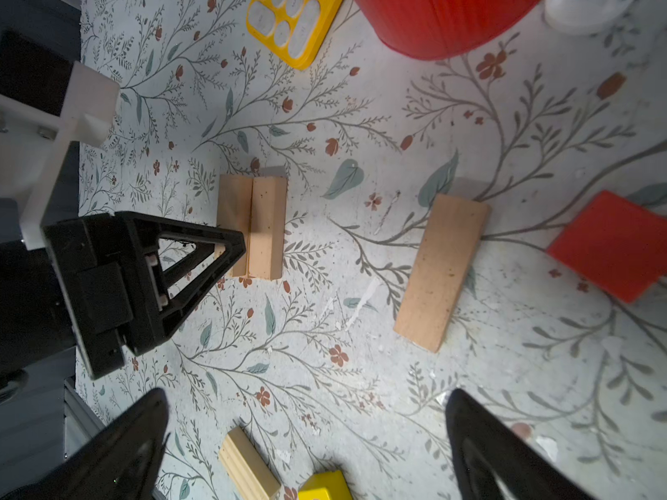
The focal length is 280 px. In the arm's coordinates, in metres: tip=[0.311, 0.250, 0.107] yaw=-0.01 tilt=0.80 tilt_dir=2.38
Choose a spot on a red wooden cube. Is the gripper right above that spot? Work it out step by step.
Red wooden cube: pixel (623, 247)
Spot straight below the gripper: (399, 337)
Offset right in the image ≈ 0.093 m
Offset up in the image ≈ 0.049 m
Image right, in the arm's axes = (cos(yaw), sin(yaw)) = (cos(-0.01), sin(-0.01)) = (1.000, -0.010)
Image up, in the arm's axes = (-sin(yaw), cos(yaw)) = (0.010, 1.000)
Move = offset right × image right + offset up × image up = 0.093 × (1.000, -0.010) + 0.049 × (0.010, 1.000) = (0.093, 0.048) m
New position = tip + move = (0.311, 0.250) + (0.093, 0.048) = (0.404, 0.298) m
Length of the move = √(0.093² + 0.048²) = 0.105 m
Lined up (within 0.02 m)? 0.105 ≥ 0.02, so no
